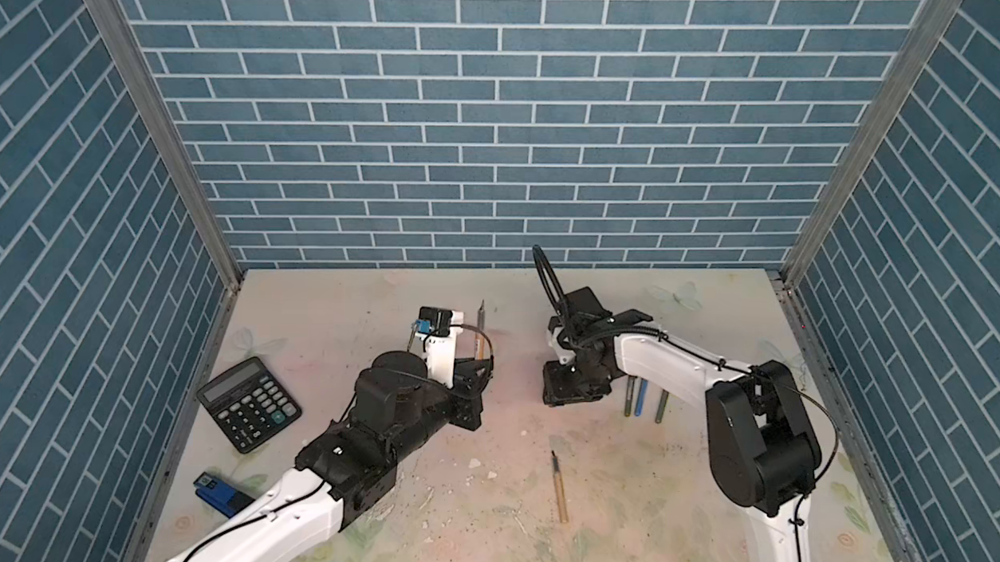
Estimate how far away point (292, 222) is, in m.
1.17
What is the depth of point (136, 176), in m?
0.94
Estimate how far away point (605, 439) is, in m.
0.99
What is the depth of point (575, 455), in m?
0.97
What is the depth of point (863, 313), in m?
1.05
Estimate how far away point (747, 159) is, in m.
1.06
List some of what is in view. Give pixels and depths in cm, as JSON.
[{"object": "tan pen", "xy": [557, 472], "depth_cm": 95.0}, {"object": "black desk calculator", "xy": [246, 402], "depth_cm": 100.7}, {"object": "blue stapler", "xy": [210, 489], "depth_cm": 90.0}]
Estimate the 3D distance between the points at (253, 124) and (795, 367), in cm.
106.8
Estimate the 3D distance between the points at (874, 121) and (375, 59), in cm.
82.9
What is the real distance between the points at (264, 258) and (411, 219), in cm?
34.3
